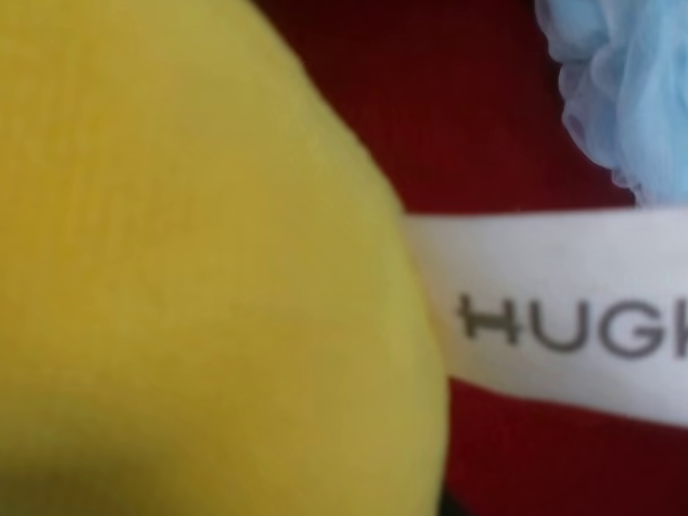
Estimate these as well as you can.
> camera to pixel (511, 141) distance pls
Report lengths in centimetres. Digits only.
32.3
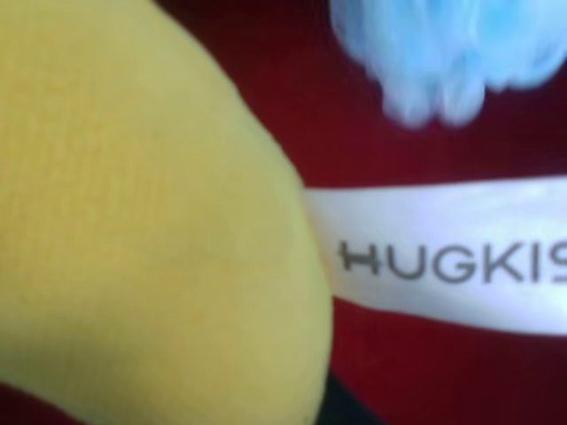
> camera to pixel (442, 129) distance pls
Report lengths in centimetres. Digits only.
32.4
